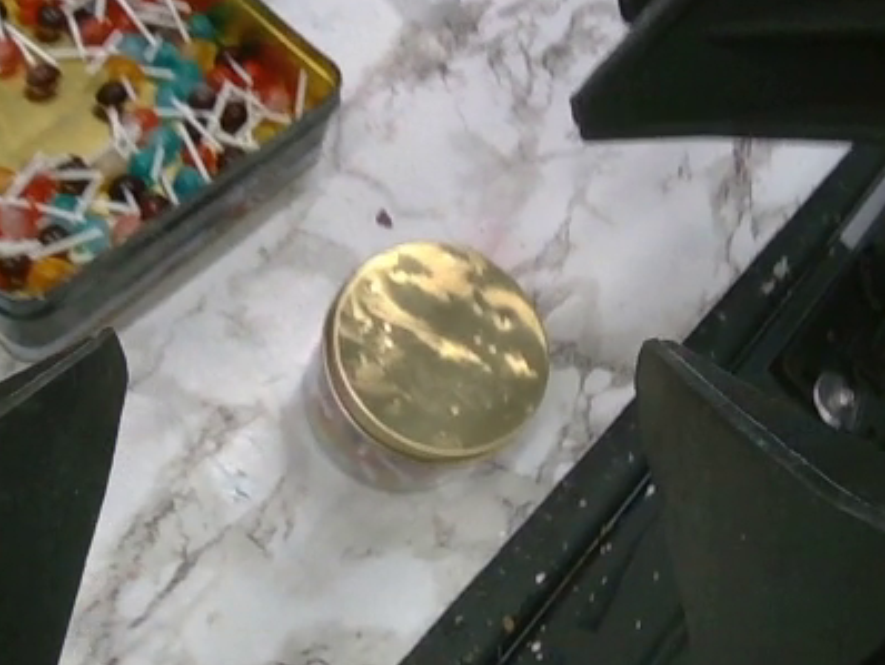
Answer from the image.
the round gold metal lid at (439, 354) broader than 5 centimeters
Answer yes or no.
yes
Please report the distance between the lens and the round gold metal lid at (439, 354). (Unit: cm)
31.1 centimeters
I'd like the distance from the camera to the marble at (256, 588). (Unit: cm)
31.9 centimeters
